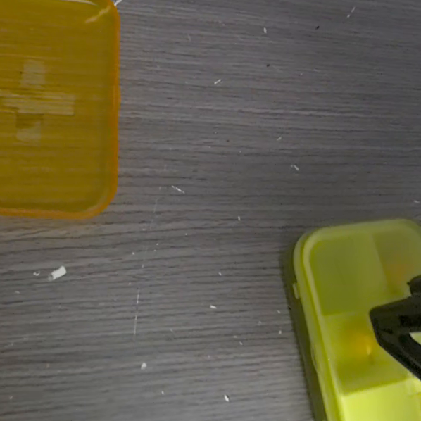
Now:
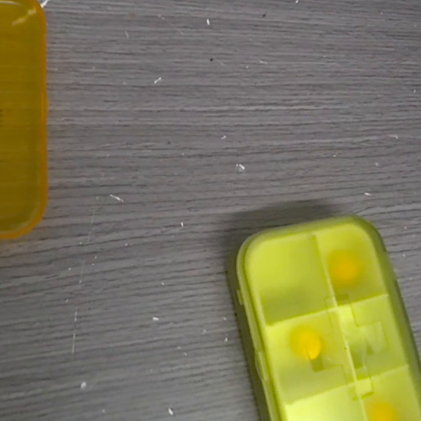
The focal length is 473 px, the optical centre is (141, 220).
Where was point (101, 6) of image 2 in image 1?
[165, 10]
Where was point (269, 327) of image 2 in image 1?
[325, 319]
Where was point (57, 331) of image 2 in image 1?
[120, 312]
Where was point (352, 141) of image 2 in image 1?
[401, 150]
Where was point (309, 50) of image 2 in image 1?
[360, 62]
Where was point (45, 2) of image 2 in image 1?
[116, 3]
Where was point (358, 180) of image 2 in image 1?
[407, 188]
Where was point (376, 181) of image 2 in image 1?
out of view
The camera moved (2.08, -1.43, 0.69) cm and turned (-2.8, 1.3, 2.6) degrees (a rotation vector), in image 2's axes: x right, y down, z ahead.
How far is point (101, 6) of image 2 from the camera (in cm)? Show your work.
In image 1: (165, 10)
Lens distortion: small, but non-square pixels can throw off triangulation
Estimated depth ≈ 21.8 cm
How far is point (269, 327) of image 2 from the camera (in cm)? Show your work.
In image 1: (325, 319)
Lens distortion: small, but non-square pixels can throw off triangulation
Estimated depth ≈ 18.8 cm
